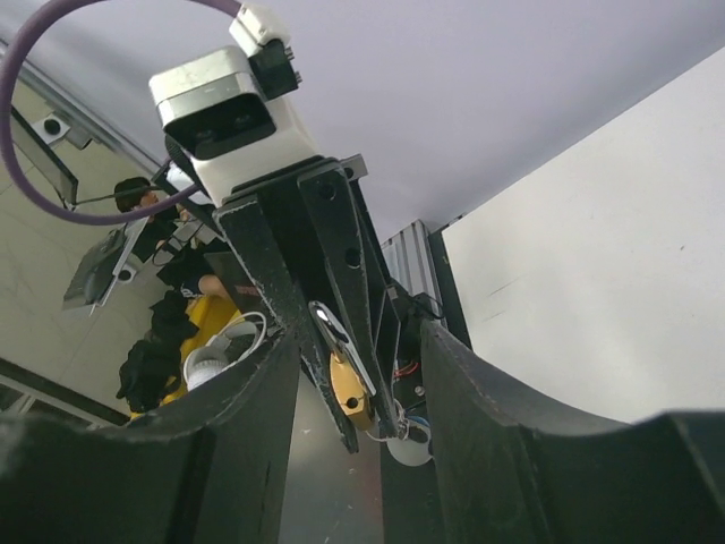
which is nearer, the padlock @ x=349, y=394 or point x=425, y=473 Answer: padlock @ x=349, y=394
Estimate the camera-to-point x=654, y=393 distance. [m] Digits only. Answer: 0.420
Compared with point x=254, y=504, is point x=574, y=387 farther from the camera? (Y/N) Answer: Y
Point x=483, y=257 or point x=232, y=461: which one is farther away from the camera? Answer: point x=483, y=257
